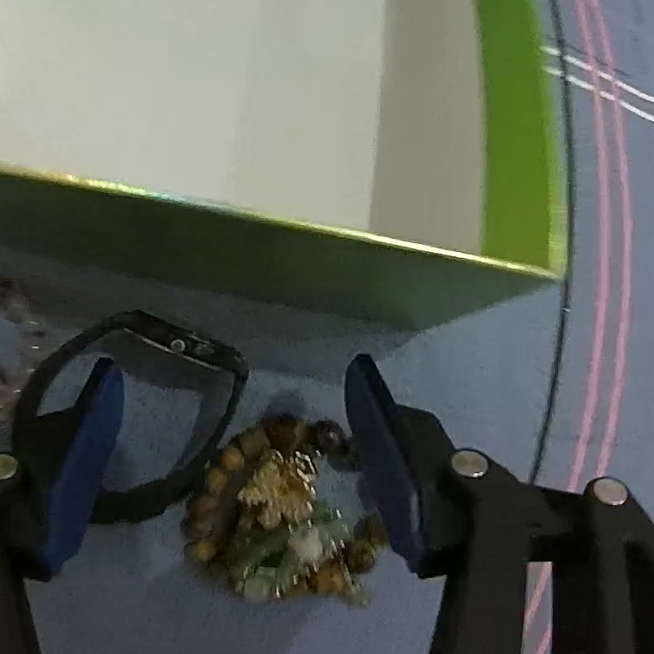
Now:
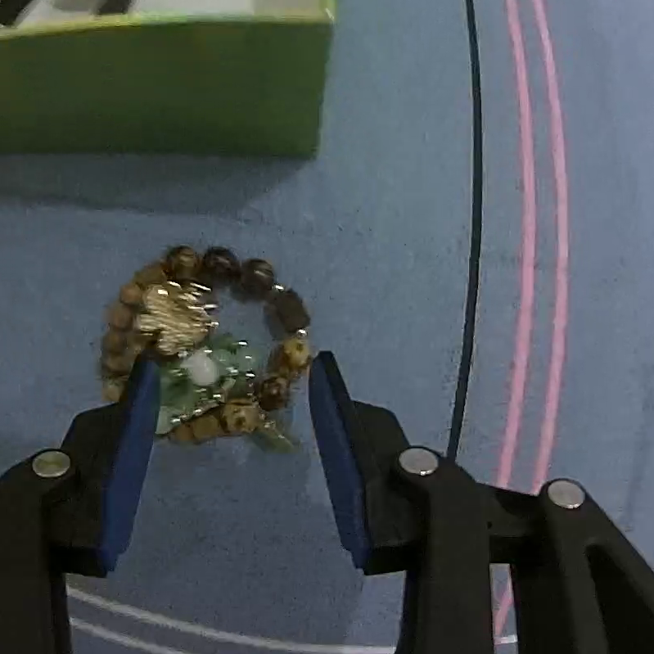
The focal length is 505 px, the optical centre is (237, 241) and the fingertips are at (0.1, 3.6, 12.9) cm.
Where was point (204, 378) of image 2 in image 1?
[306, 553]
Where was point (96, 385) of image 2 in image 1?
[176, 539]
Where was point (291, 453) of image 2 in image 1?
[366, 607]
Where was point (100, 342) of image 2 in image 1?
[186, 503]
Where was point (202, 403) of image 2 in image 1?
[297, 572]
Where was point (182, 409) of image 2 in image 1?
[280, 580]
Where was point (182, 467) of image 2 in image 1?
[262, 617]
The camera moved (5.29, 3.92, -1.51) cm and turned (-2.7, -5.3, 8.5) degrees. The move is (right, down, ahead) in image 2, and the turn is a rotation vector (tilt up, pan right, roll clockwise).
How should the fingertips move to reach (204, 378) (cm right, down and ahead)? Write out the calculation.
Match in image 1: (306, 553)
Lens distortion: too large to triangulate
Depth ~ 13.6 cm
Right of the camera = (x - centre x) * depth / focal length = (204 - 237) * 13.6 / 505 = -0.9 cm
Down from the camera = (y - centre y) * depth / focal length = (378 - 241) * 13.6 / 505 = 3.7 cm
From the fingertips = (right, down, depth) - fingertips = (-0.9, 3.7, 13.6) - (0.1, 3.6, 12.9) = (-1.0, 0.1, 0.7) cm
Between the fingers? maybe
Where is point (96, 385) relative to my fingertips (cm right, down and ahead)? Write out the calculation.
Match in image 1: (176, 539)
Lens distortion: noticeable, but triangulation still works here
Without the rotation = (176, 539) rotated by (2.7, 5.3, -8.5) degrees = (265, 509)
Shift in x = 265 - 96 = 169 px
Pixels from centre = 265 - 237 = 28 px
Depth = (focal length * move right - pixels from centre * move ahead) / shift = (505 * 5.29 - 28 * (-1.51)) / 169 = (2671.45 - (-42.28)) / 169 = 2713.73 / 169 = 16.1 cm
Right of the camera ~ -4.8 cm
Down from the camera ~ 4.8 cm
From the fingertips = (right, down, depth) - fingertips = (-4.8, 4.8, 16.1) - (0.1, 3.6, 12.9) = (-4.9, 1.2, 3.2) cm
Between the fingers? no
